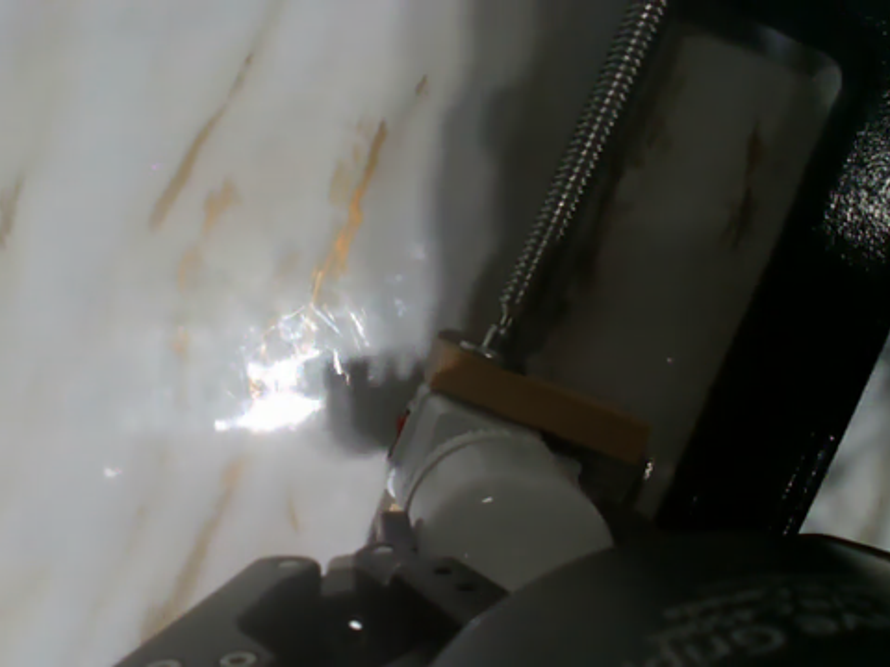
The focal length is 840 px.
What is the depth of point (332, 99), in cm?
30.0
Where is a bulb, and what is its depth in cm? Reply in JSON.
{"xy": [486, 510], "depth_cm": 19.3}
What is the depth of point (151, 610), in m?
0.316
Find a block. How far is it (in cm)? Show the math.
Pixel: (544, 402)
Edges: (432, 363), (646, 446)
Apparent size = √((646 − 432)² + (446 − 363)²) = 230 px
Actual size ≈ 7.4 cm
Depth = focal length × actual size / apparent size = 840 × 7.4 / 230 = 27.0 cm
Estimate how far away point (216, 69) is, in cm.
29.9
